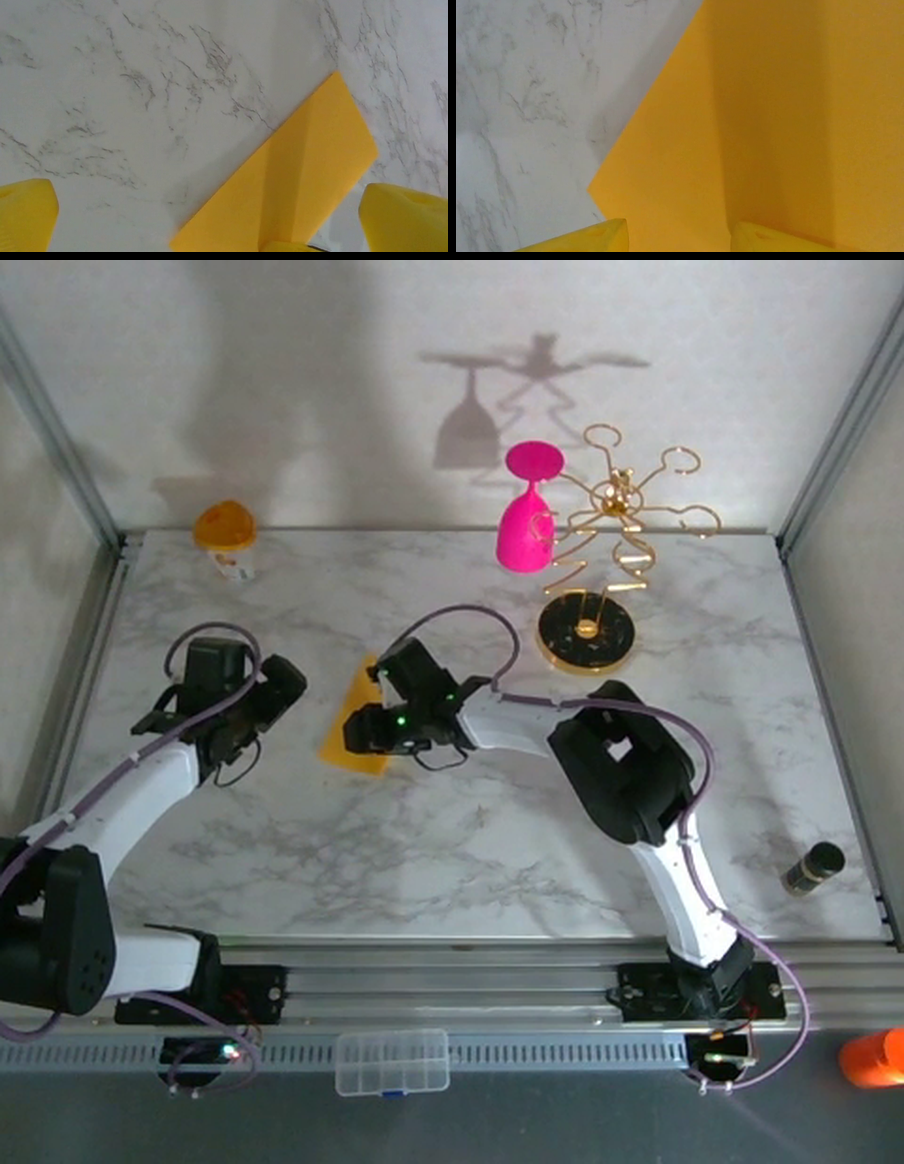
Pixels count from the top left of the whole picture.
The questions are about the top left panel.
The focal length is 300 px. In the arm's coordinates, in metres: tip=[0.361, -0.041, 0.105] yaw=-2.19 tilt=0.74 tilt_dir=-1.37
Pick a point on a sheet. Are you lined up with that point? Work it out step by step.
Sheet: pixel (291, 167)
Going straight down, the gripper lands at: (123, 153)
Gap right in the picture: about 0.134 m
Gap up in the picture: about -0.021 m
Picture right, in the arm's axes = (cos(yaw), sin(yaw)) = (cos(-2.19), sin(-2.19)) = (-0.580, -0.814)
Picture up, in the arm's axes = (-sin(yaw), cos(yaw)) = (0.814, -0.580)
Move = gap right * picture right + gap up * picture up = 0.134 * (-0.580, -0.814) + (-0.021) * (0.814, -0.580) = (-0.095, -0.097) m
New position = tip + move = (0.361, -0.041) + (-0.095, -0.097) = (0.266, -0.138) m
Distance to move = sqrt((-0.095)^2 + (-0.097)^2) = 0.136 m
Lined up (within 0.02 m)? 0.136 >= 0.02, so no
